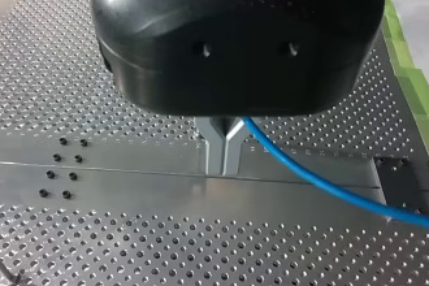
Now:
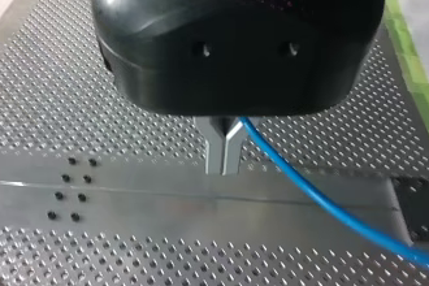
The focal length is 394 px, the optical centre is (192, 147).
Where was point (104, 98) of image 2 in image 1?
[95, 80]
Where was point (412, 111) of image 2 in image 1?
[397, 94]
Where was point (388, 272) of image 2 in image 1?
[368, 245]
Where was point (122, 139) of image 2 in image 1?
[113, 121]
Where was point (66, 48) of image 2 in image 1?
[58, 31]
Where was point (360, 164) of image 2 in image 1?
[345, 145]
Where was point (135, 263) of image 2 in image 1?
[126, 238]
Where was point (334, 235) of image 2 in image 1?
[318, 212]
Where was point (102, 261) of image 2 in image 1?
[93, 236]
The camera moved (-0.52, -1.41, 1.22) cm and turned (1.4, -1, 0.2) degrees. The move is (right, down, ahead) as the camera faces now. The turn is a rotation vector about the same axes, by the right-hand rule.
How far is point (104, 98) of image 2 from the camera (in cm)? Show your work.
In image 1: (95, 80)
Lens distortion: small
Without the rotation = (95, 80) rotated by (-1.4, 1, -0.2) degrees = (102, 90)
Parallax in y = 90 − 98 = -8 px, too small to triangulate
Estimated depth ≈ 66.2 cm
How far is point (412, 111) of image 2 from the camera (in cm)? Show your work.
In image 1: (397, 94)
Lens distortion: small
Without the rotation = (397, 94) rotated by (-1.4, 1, -0.2) degrees = (405, 103)
Parallax in y = 103 − 111 = -8 px, too small to triangulate
Estimated depth ≈ 64.1 cm
